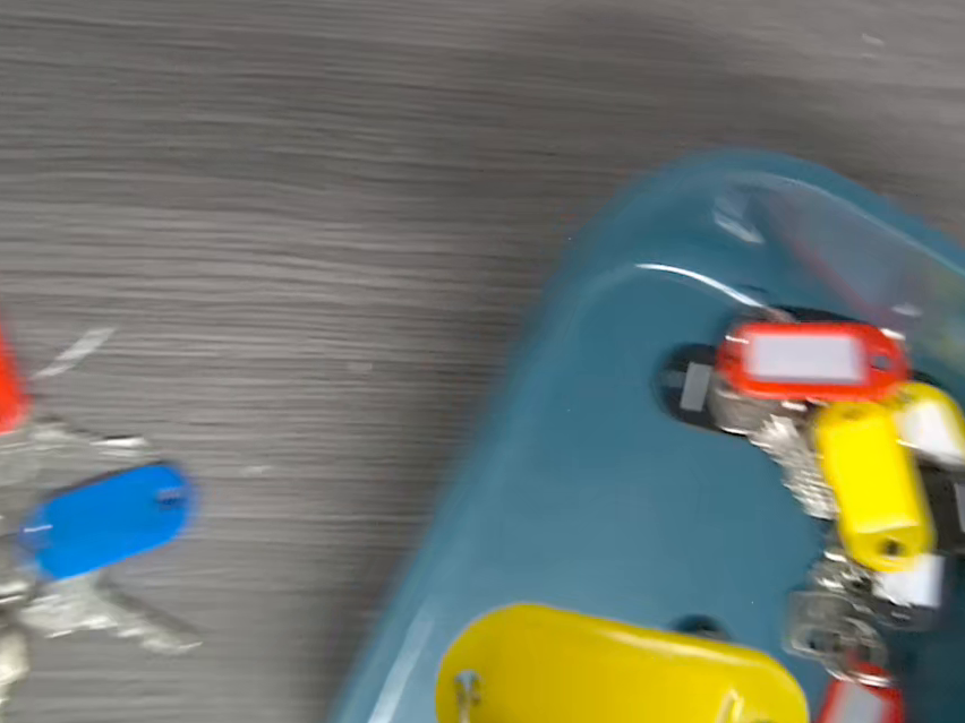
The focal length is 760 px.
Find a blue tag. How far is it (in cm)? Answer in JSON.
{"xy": [112, 519], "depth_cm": 22.2}
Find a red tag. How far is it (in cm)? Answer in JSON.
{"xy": [860, 722], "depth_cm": 22.6}
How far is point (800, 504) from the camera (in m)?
0.235
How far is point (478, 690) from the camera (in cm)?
9.0
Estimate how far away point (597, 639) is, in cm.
8.8
